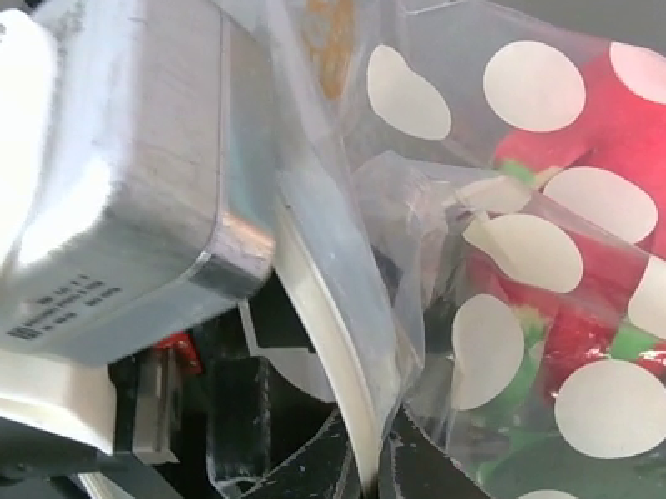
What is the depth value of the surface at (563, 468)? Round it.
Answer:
The camera is 17 cm from the surface at (563, 468).
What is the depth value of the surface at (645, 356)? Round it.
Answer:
The camera is 18 cm from the surface at (645, 356).
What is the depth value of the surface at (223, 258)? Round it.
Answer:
The camera is 8 cm from the surface at (223, 258).
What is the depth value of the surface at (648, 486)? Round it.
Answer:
The camera is 17 cm from the surface at (648, 486).
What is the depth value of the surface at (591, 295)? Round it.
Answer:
The camera is 18 cm from the surface at (591, 295).
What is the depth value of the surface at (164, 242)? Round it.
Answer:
The camera is 8 cm from the surface at (164, 242).
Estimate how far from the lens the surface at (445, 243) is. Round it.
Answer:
Looks like 17 cm.
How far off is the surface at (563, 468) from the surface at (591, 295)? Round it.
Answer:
It comes to 5 cm.
